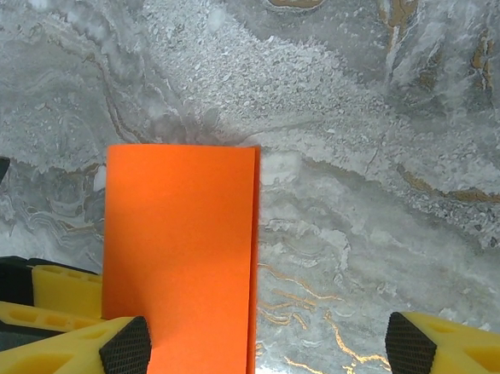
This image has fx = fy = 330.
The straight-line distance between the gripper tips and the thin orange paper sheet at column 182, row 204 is 3.5 inches.
